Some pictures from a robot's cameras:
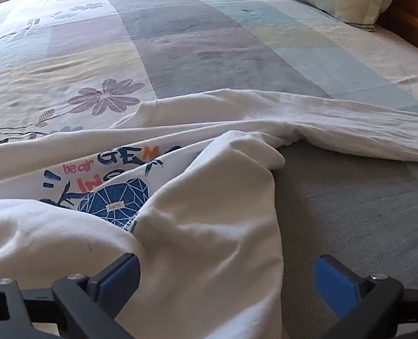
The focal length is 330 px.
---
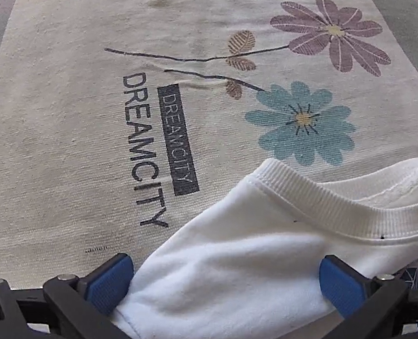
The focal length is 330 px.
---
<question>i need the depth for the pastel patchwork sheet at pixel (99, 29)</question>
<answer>8.7 inches from the camera.</answer>
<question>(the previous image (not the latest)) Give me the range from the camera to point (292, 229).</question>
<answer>Looks like 11.1 inches.</answer>
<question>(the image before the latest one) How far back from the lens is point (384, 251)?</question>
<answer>Estimated at 10.4 inches.</answer>
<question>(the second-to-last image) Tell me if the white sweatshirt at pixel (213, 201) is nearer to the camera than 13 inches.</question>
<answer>yep</answer>
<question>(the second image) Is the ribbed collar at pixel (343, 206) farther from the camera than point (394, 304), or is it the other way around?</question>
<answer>The ribbed collar at pixel (343, 206) sits farther back.</answer>
